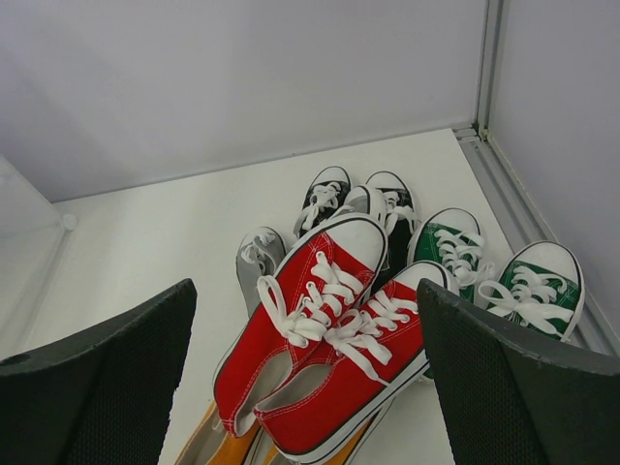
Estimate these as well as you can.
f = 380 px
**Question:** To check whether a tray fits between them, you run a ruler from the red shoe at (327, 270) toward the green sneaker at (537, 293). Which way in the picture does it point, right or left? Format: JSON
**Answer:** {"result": "right"}

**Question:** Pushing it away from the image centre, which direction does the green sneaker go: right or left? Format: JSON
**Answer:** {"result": "right"}

